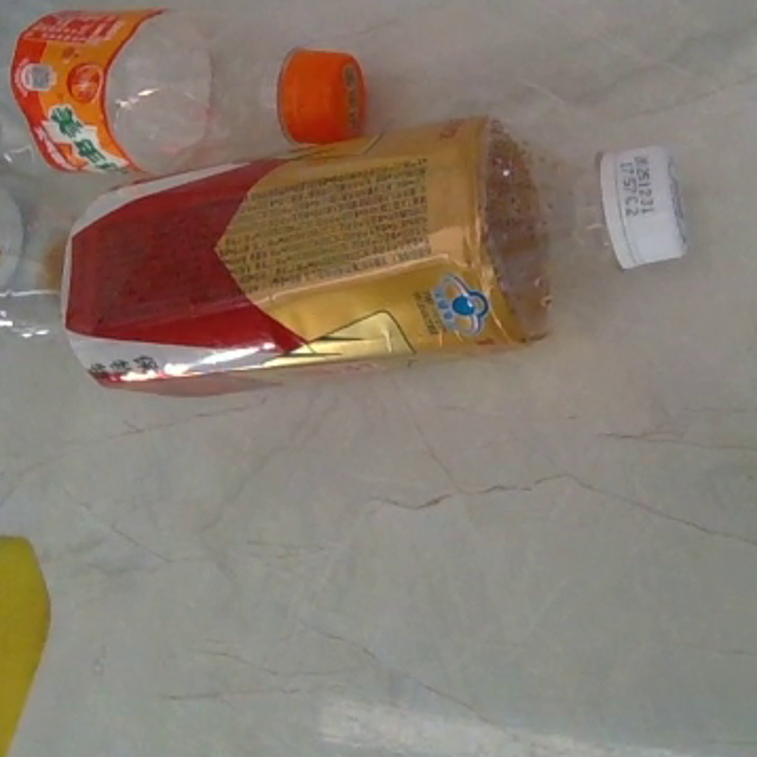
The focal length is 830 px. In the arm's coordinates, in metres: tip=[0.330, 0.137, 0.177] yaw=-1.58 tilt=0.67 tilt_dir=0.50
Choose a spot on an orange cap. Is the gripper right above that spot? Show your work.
Orange cap: pixel (322, 91)
Spot straight below the gripper: (658, 439)
Gap right in the picture ~ -0.094 m
Gap up in the picture ~ 0.109 m
Picture right, in the arm's axes = (cos(yaw), sin(yaw)) = (cos(-1.58), sin(-1.58)) = (-0.009, -1.000)
Picture up, in the arm's axes = (-sin(yaw), cos(yaw)) = (1.000, -0.009)
Move = gap right * picture right + gap up * picture up = -0.094 * (-0.009, -1.000) + 0.109 * (1.000, -0.009) = (0.110, 0.093) m
Goal = tip + move = (0.330, 0.137) + (0.110, 0.093) = (0.440, 0.230) m
Distance to move = sqrt(0.110**2 + 0.093**2) = 0.144 m
Lined up (within 0.02 m)? 0.144 >= 0.02, so no
